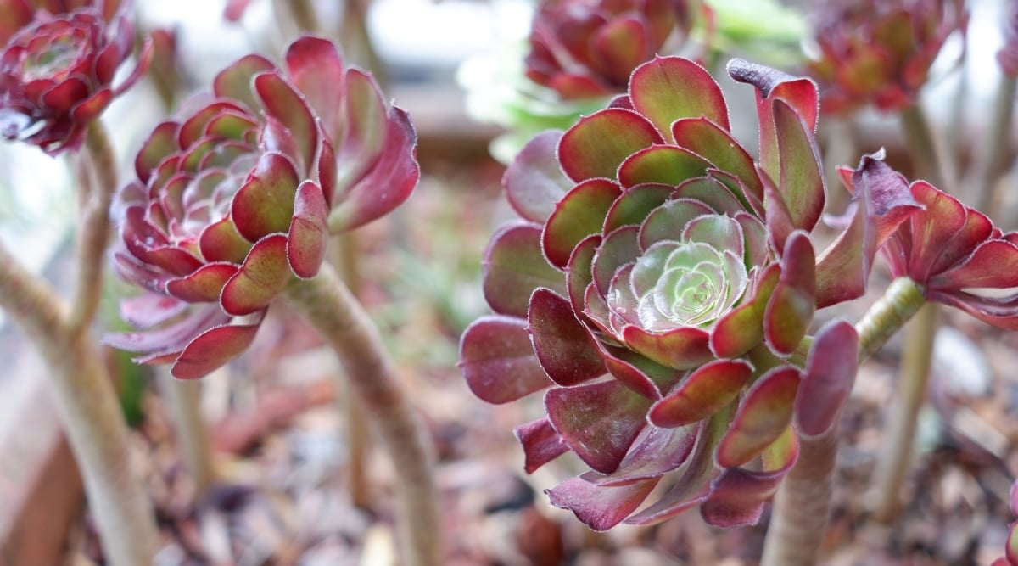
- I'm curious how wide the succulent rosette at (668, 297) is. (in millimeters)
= 121
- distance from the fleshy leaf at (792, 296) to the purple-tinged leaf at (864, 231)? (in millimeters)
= 28
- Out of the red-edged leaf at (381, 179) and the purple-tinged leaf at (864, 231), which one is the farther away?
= red-edged leaf
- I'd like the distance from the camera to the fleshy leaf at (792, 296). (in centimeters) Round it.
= 37
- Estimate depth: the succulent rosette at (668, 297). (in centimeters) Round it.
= 42
